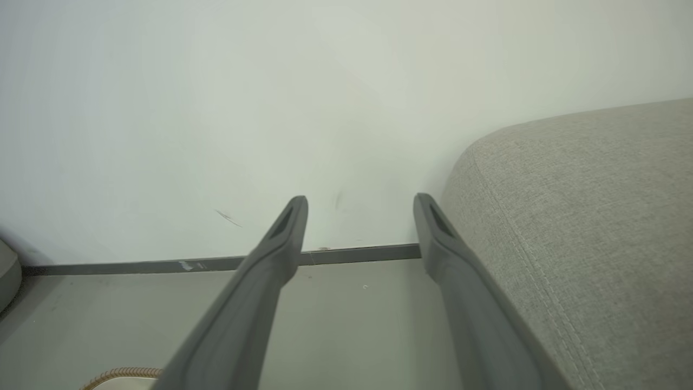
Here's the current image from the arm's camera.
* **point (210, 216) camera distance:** 57.5 centimetres
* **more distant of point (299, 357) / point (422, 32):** point (299, 357)
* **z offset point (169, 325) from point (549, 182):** 37.0 centimetres
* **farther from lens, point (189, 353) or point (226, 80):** point (226, 80)
